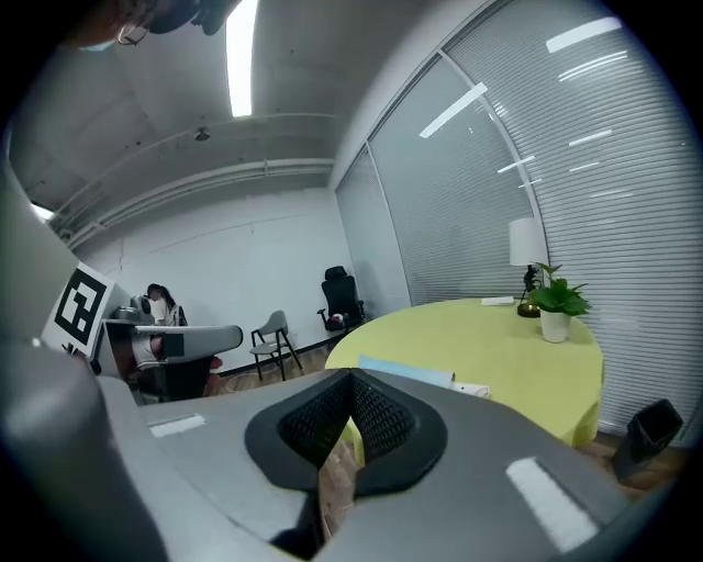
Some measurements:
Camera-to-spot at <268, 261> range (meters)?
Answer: 2.235m, roughly.
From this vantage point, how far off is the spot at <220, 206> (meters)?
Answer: I'd say 1.996m.
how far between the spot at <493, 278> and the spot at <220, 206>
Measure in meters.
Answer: It's about 3.252m.
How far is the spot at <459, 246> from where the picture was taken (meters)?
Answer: About 0.945m.
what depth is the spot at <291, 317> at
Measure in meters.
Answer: Looks like 2.324m.
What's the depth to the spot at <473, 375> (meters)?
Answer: About 0.319m from the camera.
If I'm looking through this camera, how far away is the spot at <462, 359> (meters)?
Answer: Estimated at 0.397m.
